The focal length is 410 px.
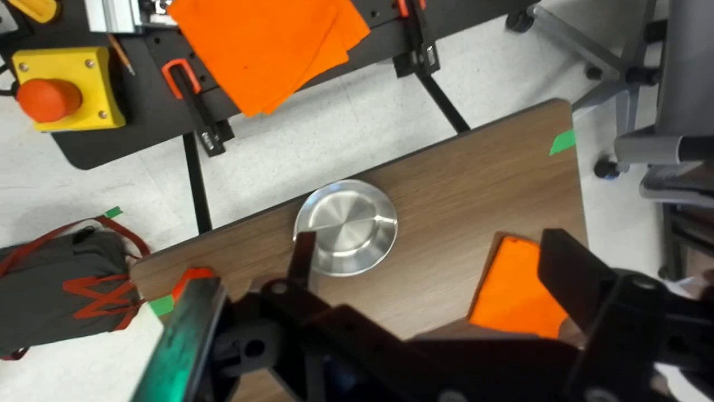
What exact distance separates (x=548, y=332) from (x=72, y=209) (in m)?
1.20

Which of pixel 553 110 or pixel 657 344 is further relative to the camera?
pixel 553 110

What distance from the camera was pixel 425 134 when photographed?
4.152 ft

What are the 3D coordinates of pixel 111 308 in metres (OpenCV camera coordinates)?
(-0.674, 0.293, 1.125)

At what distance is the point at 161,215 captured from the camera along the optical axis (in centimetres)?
118.1

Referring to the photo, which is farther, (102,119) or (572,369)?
(102,119)

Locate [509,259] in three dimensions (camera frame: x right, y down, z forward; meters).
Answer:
(0.225, 0.085, 0.608)

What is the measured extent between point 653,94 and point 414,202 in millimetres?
1167

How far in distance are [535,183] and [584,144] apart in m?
0.95

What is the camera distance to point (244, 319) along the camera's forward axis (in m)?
0.11

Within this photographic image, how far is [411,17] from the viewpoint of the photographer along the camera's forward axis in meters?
0.46

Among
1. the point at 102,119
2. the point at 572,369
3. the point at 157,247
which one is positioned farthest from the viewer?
the point at 157,247

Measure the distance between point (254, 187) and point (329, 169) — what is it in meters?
0.23

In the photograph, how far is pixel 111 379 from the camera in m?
1.34

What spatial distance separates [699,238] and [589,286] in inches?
66.28

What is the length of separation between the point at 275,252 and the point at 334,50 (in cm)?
26.5

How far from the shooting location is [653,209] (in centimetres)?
153.2

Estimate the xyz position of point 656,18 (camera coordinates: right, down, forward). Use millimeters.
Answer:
(900, -553, 1233)

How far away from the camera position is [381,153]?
1.25 m

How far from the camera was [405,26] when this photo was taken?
0.47 m

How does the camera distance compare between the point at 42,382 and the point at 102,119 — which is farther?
the point at 42,382

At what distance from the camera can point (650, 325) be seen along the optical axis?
0.09 metres

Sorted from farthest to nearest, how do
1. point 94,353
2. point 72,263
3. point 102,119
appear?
point 94,353
point 72,263
point 102,119
